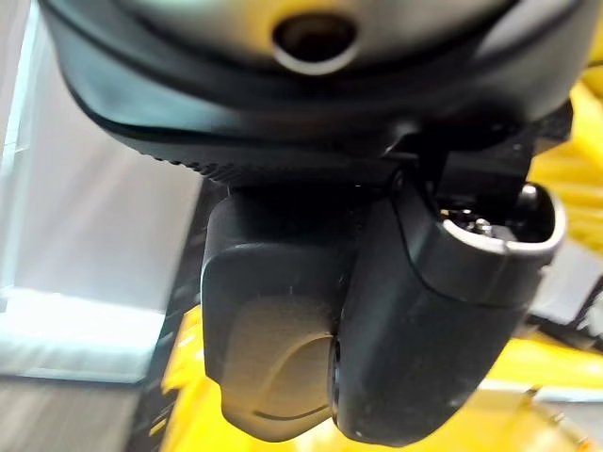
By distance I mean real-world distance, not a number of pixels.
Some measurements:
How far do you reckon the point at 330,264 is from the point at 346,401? ~4.5 cm
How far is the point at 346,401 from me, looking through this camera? ~8.9 cm
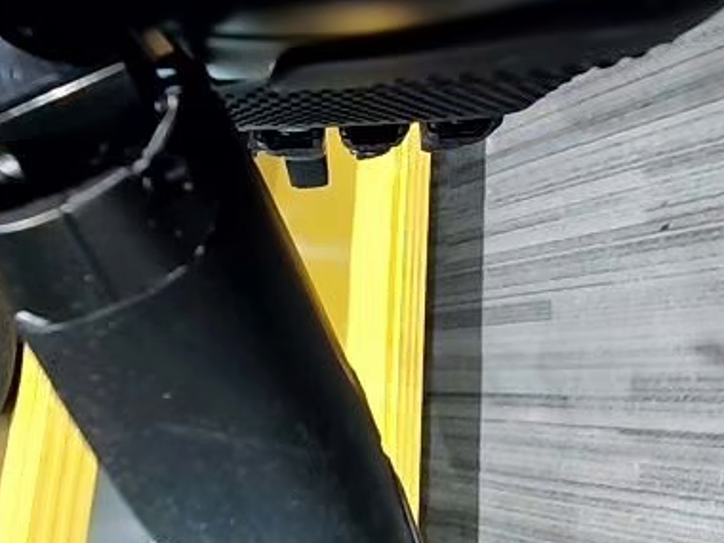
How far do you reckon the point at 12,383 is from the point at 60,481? ~12.4 cm
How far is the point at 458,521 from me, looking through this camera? ~83.3 cm
